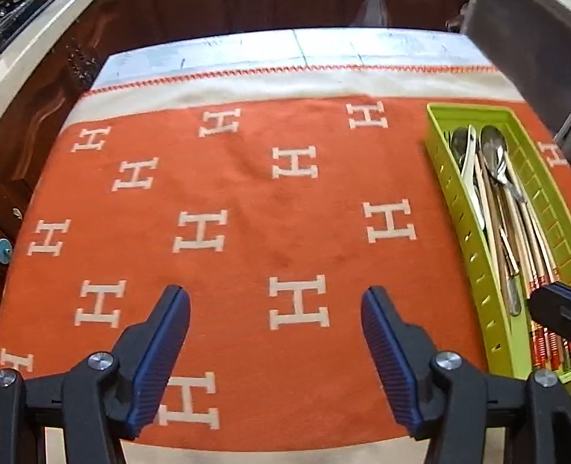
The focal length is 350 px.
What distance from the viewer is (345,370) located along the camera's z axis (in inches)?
9.85

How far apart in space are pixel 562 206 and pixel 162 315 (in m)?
0.35

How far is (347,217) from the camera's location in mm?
322

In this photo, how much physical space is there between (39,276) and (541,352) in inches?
18.69

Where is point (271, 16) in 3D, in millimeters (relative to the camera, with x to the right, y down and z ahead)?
(-39, -648, 927)

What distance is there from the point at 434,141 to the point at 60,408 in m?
0.37

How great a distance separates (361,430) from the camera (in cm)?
22.4

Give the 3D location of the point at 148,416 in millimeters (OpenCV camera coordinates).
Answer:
(-34, 47, 76)

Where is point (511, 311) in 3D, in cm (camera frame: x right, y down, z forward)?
(19.7, 7.4, 25.8)

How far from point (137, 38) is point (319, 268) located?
979 millimetres

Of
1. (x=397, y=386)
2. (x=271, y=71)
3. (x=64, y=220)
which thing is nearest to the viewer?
(x=397, y=386)

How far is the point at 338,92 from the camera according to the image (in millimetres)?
419

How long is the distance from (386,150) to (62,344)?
378mm

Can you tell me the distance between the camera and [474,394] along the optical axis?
0.223 feet

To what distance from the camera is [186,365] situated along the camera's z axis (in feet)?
0.83

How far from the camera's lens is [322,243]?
0.31 meters

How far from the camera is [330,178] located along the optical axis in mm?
347

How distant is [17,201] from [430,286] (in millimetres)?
557

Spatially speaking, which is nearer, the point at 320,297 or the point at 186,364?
the point at 186,364

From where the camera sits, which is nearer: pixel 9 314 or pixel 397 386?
pixel 397 386

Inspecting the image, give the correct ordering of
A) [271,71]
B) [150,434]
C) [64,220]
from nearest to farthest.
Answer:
[150,434] < [64,220] < [271,71]

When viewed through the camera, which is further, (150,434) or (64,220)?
(64,220)

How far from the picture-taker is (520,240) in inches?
11.43
